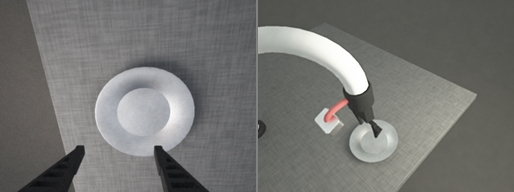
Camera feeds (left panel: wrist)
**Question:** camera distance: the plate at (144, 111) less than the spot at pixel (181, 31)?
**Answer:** no

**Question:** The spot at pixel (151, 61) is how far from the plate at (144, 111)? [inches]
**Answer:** 3.4 inches or so.

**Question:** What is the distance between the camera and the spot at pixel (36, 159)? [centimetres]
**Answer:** Somewhere near 118.2 centimetres.

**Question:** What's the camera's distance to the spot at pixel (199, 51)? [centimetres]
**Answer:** Estimated at 22.6 centimetres.

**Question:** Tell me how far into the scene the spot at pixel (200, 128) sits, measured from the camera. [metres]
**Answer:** About 0.271 metres.

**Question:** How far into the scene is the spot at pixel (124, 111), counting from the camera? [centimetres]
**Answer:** 25.9 centimetres from the camera.

